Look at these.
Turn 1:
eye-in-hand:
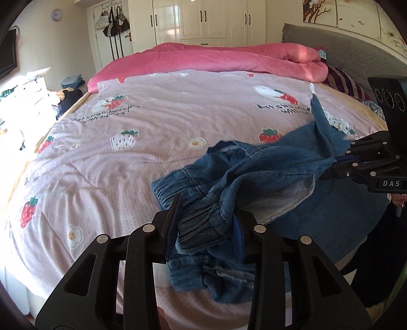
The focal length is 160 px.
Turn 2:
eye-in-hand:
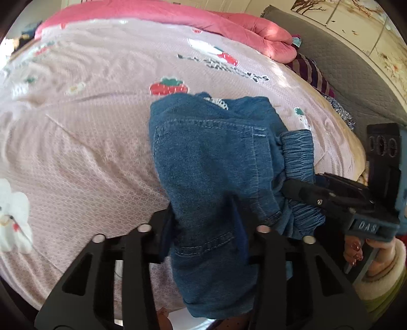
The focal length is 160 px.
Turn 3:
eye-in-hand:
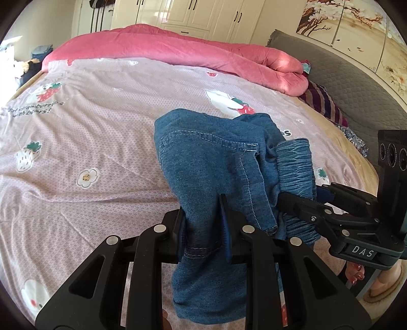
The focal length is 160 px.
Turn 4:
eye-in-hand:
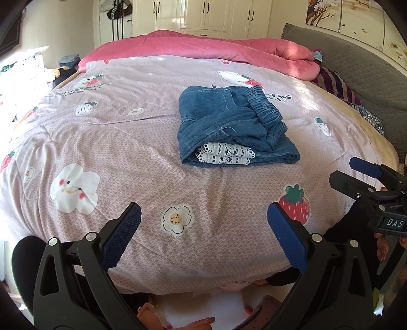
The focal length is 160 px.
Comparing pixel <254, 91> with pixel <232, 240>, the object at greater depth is pixel <254, 91>.
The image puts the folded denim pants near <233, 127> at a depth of 0.174 m.
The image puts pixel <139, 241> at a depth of 0.140 m.
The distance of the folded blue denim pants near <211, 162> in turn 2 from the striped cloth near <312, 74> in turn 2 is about 1.206 m.
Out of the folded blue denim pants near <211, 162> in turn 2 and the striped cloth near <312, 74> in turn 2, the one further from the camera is the striped cloth.
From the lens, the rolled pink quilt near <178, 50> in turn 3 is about 0.501 m away.
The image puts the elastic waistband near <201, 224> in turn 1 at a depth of 0.096 m.
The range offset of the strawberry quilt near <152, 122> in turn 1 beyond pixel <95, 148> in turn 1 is 0.067 m.
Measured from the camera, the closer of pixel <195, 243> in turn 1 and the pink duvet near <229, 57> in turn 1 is pixel <195, 243> in turn 1.
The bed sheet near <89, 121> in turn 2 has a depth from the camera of 0.135 m.
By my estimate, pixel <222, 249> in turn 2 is 0.096 m from the camera.
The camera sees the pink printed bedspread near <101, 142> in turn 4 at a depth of 0.216 m.
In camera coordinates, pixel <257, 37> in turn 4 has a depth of 2.081 m.
